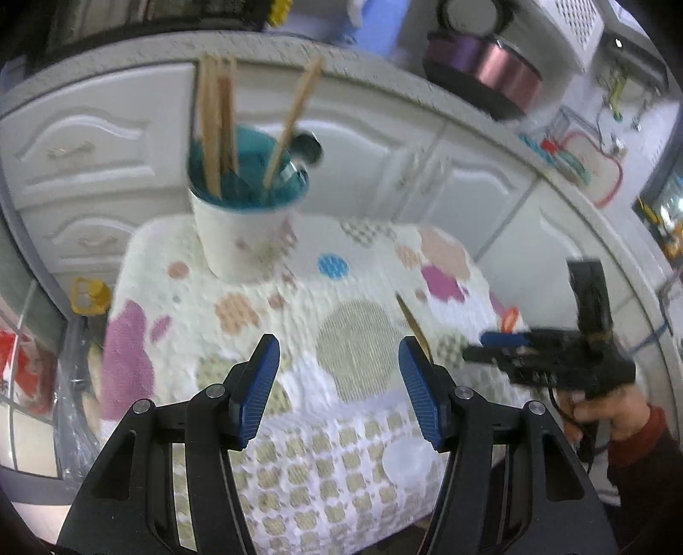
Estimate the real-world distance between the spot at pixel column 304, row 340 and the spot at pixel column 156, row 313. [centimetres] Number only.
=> 16.2
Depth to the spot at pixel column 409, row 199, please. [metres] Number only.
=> 0.558
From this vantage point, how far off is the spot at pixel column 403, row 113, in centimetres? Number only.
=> 38.1
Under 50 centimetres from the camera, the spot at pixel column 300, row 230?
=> Yes
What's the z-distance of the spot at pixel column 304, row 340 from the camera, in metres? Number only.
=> 0.265
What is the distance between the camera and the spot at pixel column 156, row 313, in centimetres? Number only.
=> 22.6
